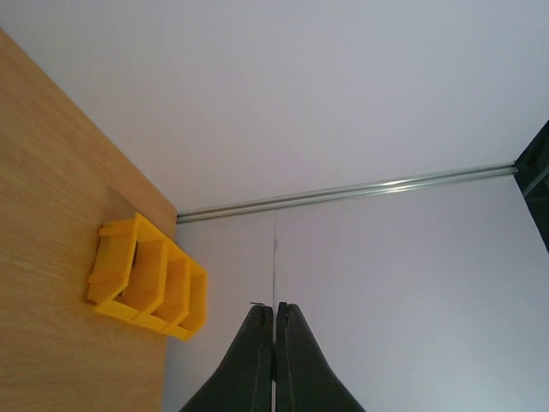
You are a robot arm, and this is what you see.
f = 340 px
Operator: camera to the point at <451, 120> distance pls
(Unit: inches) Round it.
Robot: 28
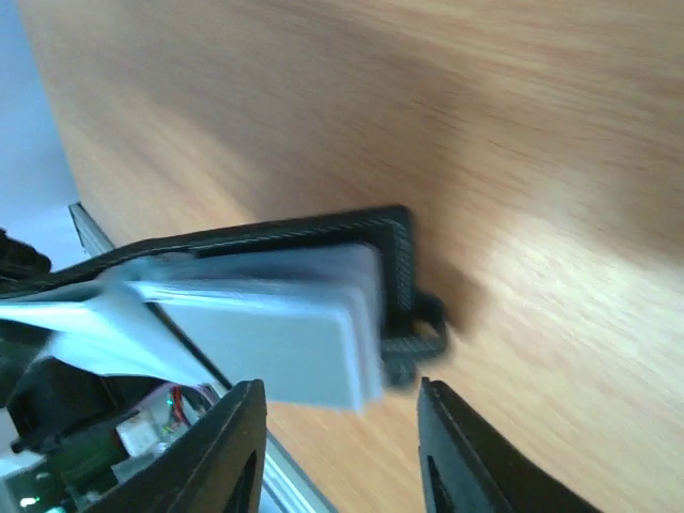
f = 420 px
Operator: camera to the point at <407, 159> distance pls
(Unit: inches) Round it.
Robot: 5
